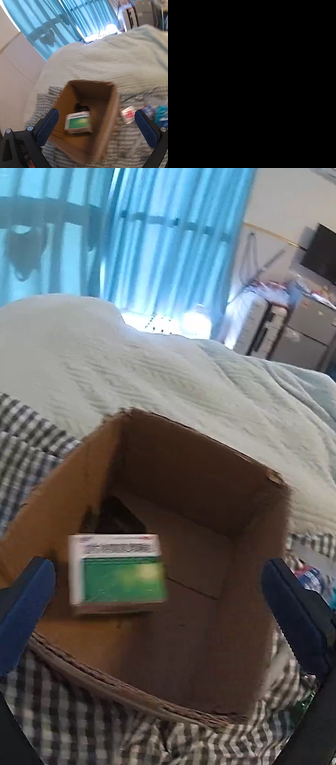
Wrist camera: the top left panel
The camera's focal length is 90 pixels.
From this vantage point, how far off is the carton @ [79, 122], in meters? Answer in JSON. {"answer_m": 0.335}
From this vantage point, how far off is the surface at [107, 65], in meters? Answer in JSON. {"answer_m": 0.509}
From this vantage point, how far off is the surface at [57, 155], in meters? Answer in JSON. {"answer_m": 0.318}
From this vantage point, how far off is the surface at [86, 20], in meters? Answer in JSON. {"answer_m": 1.879}
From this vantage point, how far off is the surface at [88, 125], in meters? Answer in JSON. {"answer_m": 0.319}
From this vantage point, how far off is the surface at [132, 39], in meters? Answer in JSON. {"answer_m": 0.559}
